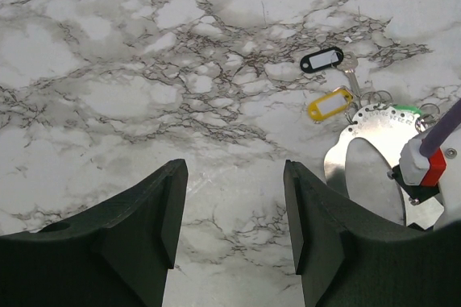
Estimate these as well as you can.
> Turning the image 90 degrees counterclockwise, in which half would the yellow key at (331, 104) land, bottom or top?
top
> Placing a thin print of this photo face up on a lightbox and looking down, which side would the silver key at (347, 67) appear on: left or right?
right
